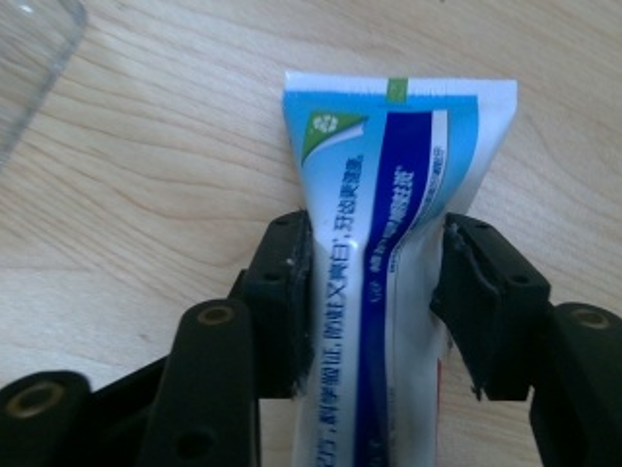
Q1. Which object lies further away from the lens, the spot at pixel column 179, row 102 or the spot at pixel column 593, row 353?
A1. The spot at pixel column 179, row 102.

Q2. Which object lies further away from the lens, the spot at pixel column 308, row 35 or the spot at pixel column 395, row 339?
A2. The spot at pixel column 308, row 35.

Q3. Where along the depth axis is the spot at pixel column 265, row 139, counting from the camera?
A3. Around 12.4 cm.

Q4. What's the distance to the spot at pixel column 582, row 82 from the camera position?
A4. Around 12.8 cm.

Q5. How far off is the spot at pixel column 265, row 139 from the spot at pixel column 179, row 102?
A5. Around 2.6 cm.

